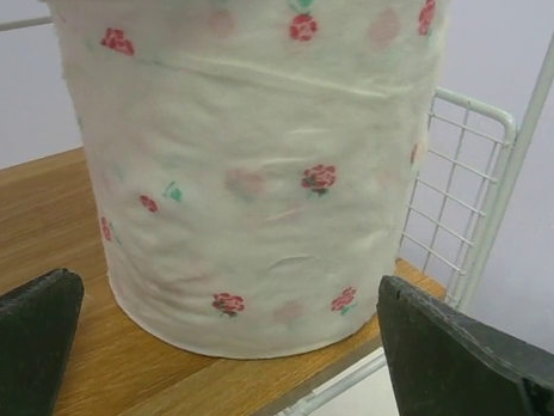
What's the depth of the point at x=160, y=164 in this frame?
From the viewpoint of this photo, the point at x=160, y=164 is 123 millimeters away.
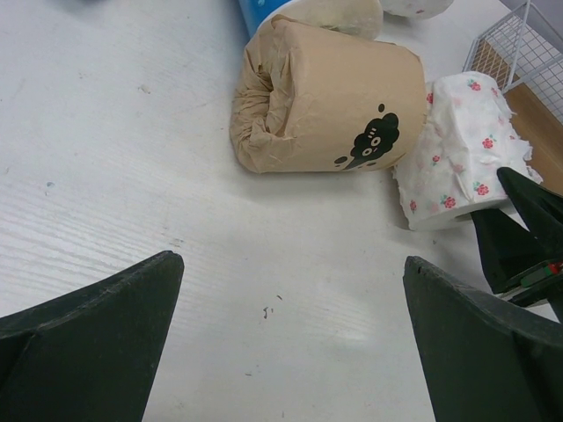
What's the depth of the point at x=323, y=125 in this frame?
From the viewpoint of this photo, the point at x=323, y=125 is 244 millimeters away.
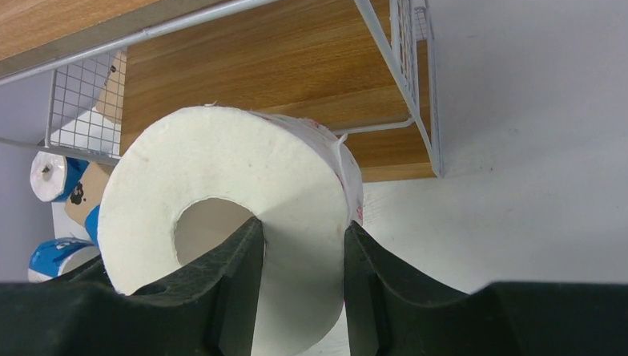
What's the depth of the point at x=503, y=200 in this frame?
From the viewpoint of this photo, the point at x=503, y=200 is 426 millimeters away.
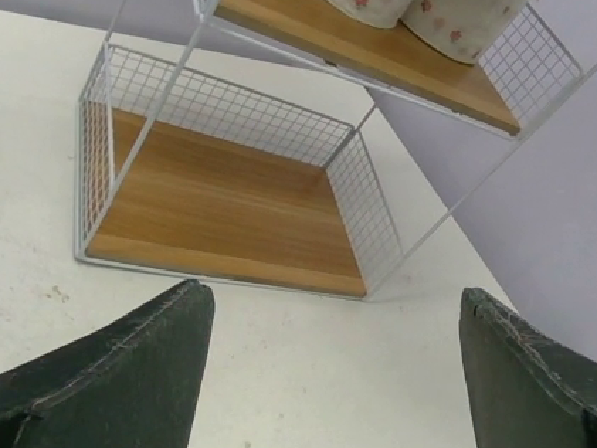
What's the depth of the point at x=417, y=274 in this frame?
From the viewpoint of this photo, the point at x=417, y=274 is 750 millimeters away.
